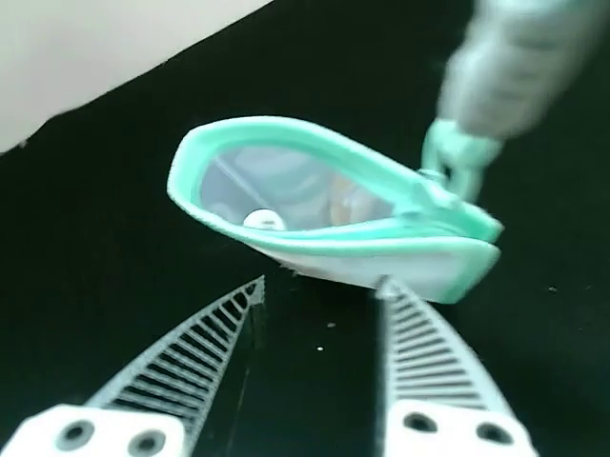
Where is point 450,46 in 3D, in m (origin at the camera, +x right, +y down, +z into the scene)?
(0.145, -0.167, 0.408)

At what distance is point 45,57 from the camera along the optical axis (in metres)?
0.446

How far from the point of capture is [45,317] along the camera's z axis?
1.175 feet

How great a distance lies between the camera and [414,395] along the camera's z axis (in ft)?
0.277

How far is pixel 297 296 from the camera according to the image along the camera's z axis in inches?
13.68

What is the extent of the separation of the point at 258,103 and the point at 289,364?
237 mm

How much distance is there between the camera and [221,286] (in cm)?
35.9

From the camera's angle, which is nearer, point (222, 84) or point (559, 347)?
point (559, 347)

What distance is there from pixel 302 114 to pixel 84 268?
0.770 ft

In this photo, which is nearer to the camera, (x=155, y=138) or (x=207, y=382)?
(x=207, y=382)

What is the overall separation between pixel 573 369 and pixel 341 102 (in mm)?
279

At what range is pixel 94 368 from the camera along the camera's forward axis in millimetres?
338

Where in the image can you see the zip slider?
[428,185]

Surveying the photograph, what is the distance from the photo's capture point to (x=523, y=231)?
33.9 cm

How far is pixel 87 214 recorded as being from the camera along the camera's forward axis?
394mm

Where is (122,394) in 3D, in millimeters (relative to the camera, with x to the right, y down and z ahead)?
(-35, 34, 87)

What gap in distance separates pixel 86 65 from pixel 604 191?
50.2cm
